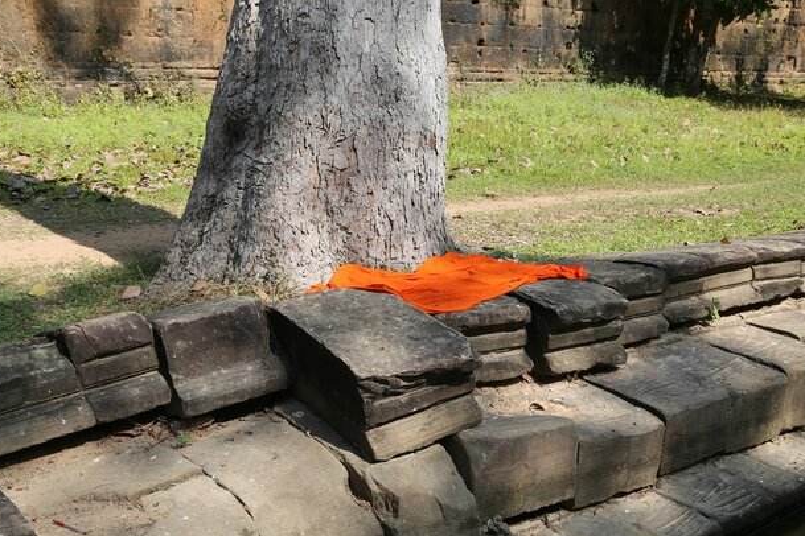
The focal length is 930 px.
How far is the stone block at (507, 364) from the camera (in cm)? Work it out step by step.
Edge pixels: (475, 372), (533, 364)
True span ≈ 24.2 cm
Apparent span = √((533 - 475)² + (372 - 364)²) = 59 px
Depth = focal length · true span / apparent span = 930 · 24.2 / 59 = 381.5 cm
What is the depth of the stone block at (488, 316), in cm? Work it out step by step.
Edge pixels: (445, 324), (529, 308)
True span ≈ 34.6 cm
Apparent span = √((529 - 445)² + (324 - 308)²) = 86 px
Depth = focal length · true span / apparent span = 930 · 34.6 / 86 = 374.2 cm
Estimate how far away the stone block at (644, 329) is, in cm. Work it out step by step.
Edge pixels: (620, 335), (669, 325)
True span ≈ 23.6 cm
Apparent span = √((669 - 620)² + (335 - 325)²) = 50 px
Depth = focal length · true span / apparent span = 930 · 23.6 / 50 = 439.0 cm
